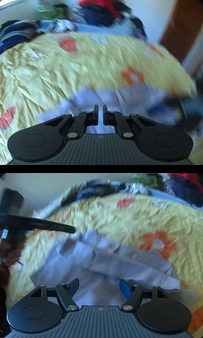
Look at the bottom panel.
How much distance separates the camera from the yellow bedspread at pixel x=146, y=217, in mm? 288 mm.
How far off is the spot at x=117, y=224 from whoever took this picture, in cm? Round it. 30 cm.
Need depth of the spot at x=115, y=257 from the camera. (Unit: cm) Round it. 20 cm.
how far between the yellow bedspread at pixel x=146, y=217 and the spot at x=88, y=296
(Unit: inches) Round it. 12 in.
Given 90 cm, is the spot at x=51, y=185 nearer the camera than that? No.
